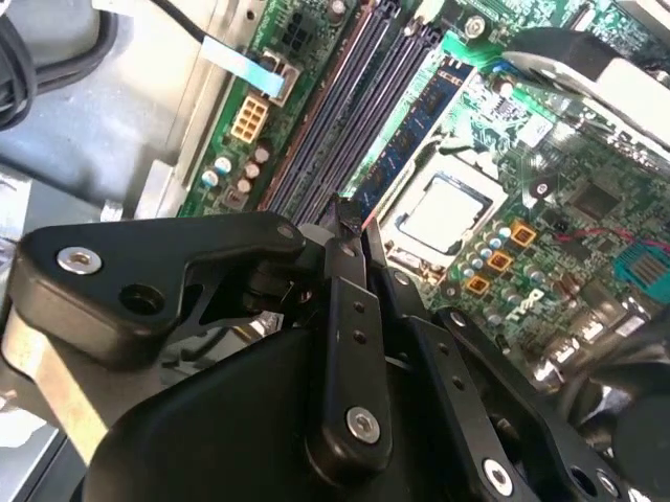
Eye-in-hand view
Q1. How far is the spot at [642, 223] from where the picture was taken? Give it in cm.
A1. 22.1

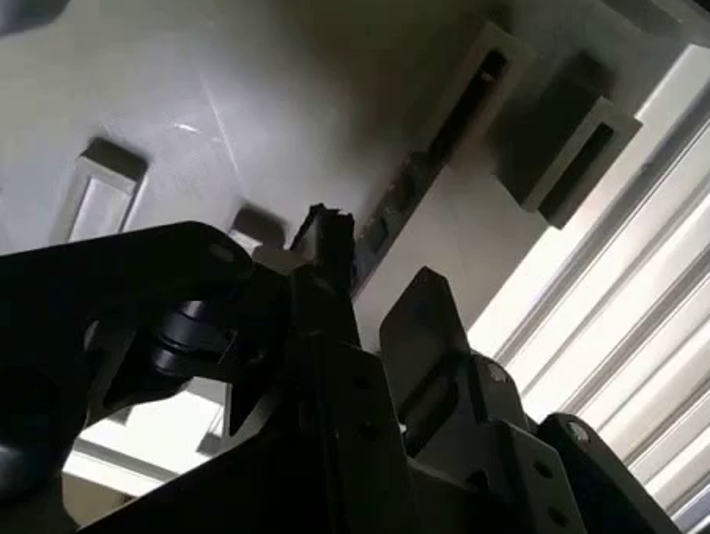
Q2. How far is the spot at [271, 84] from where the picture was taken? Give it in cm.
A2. 17.6

